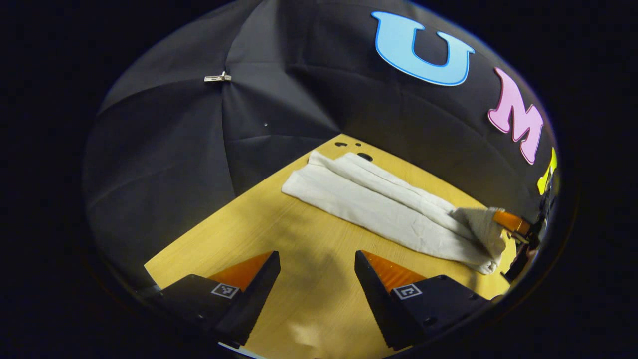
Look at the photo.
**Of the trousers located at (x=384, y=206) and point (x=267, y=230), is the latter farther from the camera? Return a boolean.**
False

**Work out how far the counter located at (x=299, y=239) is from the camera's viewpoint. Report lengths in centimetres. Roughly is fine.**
23 centimetres.

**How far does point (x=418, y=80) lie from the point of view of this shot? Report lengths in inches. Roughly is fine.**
12 inches.

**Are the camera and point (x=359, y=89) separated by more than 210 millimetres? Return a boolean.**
True

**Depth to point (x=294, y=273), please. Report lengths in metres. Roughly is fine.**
0.18 metres.

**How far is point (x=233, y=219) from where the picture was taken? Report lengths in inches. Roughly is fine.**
9 inches.

